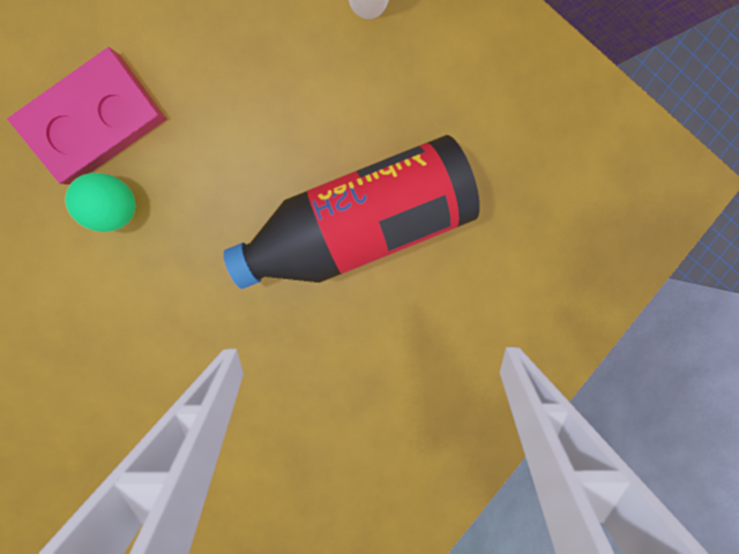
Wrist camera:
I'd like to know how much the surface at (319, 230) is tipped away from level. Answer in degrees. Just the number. 8
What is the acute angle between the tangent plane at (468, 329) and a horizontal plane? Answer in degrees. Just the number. 0
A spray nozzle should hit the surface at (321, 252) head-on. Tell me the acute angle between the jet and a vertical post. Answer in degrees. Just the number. 17
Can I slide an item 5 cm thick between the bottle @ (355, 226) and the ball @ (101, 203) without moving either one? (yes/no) yes
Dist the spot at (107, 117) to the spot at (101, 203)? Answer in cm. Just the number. 6
